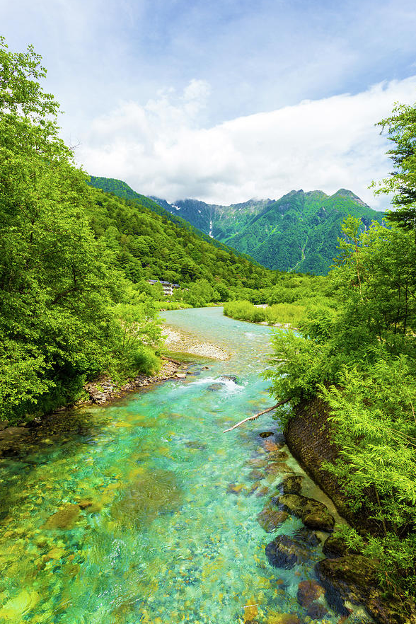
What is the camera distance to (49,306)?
9908mm

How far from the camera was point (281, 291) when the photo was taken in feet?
226

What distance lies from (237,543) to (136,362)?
483 inches

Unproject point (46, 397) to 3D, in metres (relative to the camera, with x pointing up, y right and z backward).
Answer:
(-3.78, -7.08, -11.51)

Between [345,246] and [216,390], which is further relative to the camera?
[216,390]

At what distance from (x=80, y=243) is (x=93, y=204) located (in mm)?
9337

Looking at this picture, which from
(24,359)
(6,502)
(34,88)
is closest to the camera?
(6,502)

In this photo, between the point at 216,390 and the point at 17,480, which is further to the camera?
the point at 216,390

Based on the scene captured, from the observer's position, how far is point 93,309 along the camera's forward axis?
1121 cm

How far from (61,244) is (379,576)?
11985 millimetres

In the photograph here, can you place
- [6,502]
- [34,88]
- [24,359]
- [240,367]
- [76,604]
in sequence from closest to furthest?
[76,604] → [6,502] → [24,359] → [34,88] → [240,367]

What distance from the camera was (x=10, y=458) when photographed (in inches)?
347

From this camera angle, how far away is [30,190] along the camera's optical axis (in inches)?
323

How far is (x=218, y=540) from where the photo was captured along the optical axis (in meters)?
6.20

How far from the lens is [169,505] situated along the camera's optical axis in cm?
726

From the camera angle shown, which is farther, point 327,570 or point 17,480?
point 17,480

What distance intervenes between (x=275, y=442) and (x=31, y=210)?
1217 centimetres

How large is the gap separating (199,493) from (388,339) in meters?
7.35

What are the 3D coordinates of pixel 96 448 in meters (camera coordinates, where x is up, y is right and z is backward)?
(-5.06, -4.13, -9.75)

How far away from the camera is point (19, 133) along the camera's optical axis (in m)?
11.1

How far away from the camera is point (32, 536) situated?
19.9 feet

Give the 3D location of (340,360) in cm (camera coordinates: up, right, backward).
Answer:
(-161, 437, -862)

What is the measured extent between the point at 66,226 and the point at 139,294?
8.45 m
